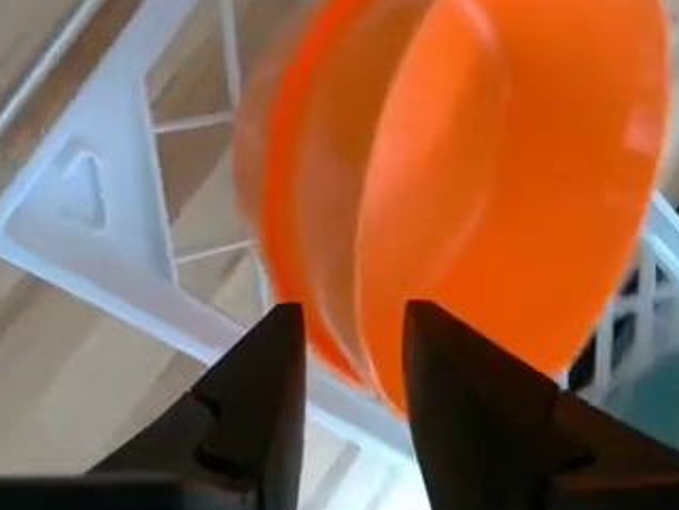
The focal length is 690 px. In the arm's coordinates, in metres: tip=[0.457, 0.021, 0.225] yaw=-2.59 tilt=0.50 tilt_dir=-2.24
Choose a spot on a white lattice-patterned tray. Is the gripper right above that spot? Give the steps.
White lattice-patterned tray: pixel (134, 192)
Going straight down, the gripper lands at: (258, 270)
Gap right in the image ≈ -0.014 m
Gap up in the image ≈ 0.011 m
Image right, in the arm's axes = (cos(yaw), sin(yaw)) = (cos(-2.59), sin(-2.59)) = (-0.852, -0.524)
Image up, in the arm's axes = (-sin(yaw), cos(yaw)) = (0.524, -0.852)
Move = gap right · image right + gap up · image up = -0.014 · (-0.852, -0.524) + 0.011 · (0.524, -0.852) = (0.018, -0.002) m
Goal = tip + move = (0.457, 0.021) + (0.018, -0.002) = (0.475, 0.019) m
Distance to move = √(0.018² + (-0.002)²) = 0.018 m
Lined up (within 0.02 m)? 0.018 < 0.02, so yes
